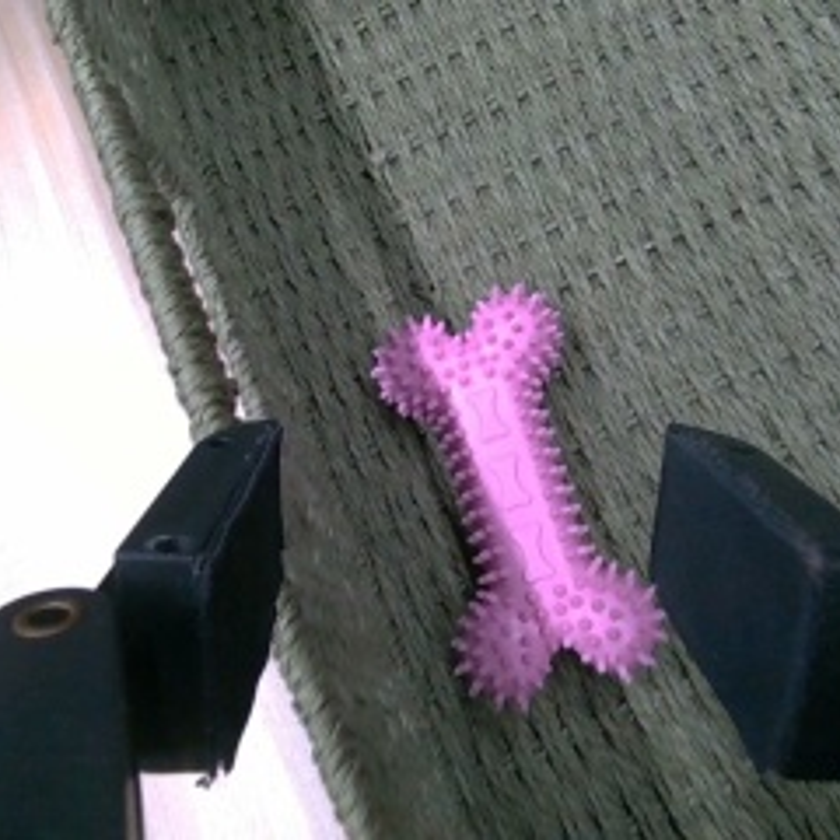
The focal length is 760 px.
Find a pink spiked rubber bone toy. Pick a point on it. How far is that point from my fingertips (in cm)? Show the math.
Where the fingertips would meet: at (454, 464), depth ≈ 11.2 cm
Pink spiked rubber bone toy: at (558, 603), depth ≈ 20.5 cm
Ahead = object depth - fingertip depth = 20.5 - 11.2 = 9.3 cm
Right of the fingertips ≈ 3.5 cm
Down from the fingertips ≈ 4.3 cm
Straight-line distance = √(ahead² + right² + down²) = √(9.3² + 3.5² + 4.3²) = 10.8 cm
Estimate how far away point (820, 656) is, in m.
0.070
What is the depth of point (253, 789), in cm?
23.7
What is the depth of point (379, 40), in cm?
28.8
